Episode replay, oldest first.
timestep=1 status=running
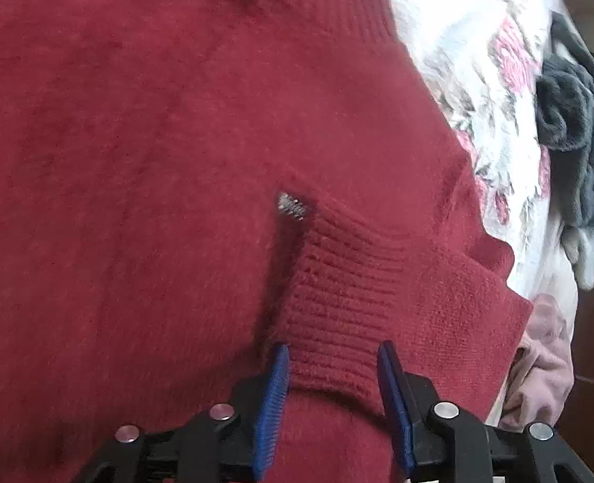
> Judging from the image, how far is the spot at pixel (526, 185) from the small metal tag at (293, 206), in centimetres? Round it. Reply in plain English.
Estimated: 34 cm.
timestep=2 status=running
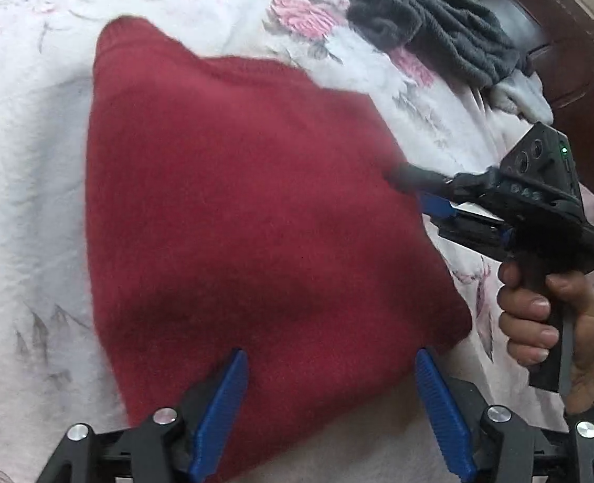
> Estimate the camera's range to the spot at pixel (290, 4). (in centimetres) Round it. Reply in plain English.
Its depth is about 39 cm.
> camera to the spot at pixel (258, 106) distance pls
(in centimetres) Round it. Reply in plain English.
Looks like 22 cm.
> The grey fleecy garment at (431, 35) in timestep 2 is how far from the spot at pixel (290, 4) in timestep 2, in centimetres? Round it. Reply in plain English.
Straight line: 29 cm.
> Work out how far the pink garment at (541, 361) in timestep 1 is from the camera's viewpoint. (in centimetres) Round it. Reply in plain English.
It's about 47 cm away.
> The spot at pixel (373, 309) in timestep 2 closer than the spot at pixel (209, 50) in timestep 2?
yes
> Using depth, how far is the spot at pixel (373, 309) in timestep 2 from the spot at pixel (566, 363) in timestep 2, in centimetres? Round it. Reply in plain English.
I get 14 cm.
